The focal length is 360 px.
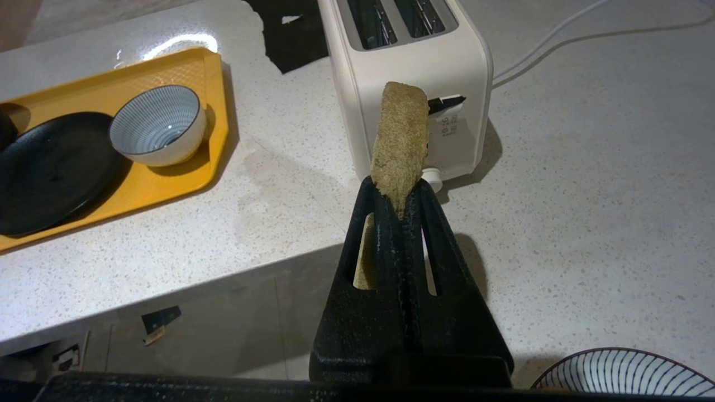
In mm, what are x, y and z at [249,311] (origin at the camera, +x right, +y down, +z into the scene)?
(-360, 357, 1198)

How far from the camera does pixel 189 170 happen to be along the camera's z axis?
46.9cm

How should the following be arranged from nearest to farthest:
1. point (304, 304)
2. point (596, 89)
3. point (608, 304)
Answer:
1. point (608, 304)
2. point (596, 89)
3. point (304, 304)

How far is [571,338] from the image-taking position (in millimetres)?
302

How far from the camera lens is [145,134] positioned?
474mm

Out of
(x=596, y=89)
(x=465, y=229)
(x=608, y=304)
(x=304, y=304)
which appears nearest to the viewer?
(x=608, y=304)

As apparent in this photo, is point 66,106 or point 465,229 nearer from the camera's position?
point 465,229

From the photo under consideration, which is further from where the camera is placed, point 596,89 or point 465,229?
point 596,89

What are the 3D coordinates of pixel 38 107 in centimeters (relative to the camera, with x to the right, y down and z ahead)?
(-52.4, -15.7, 58.8)

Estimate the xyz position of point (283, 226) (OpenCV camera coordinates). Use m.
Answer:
(-0.084, 0.026, 0.405)

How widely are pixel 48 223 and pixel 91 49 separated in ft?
1.246

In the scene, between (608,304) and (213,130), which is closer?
(608,304)

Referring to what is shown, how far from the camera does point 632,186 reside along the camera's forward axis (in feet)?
1.251

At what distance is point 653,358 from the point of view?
25.9cm

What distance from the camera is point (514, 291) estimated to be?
335 mm

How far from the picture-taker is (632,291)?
316 mm

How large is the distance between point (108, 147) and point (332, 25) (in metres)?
0.383

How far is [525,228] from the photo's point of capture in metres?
0.374

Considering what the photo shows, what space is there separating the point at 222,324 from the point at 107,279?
856 mm

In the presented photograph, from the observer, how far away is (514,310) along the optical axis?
0.324 meters

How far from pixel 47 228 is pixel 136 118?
0.170m

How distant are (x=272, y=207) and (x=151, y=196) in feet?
0.539

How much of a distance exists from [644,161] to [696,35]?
0.832 ft
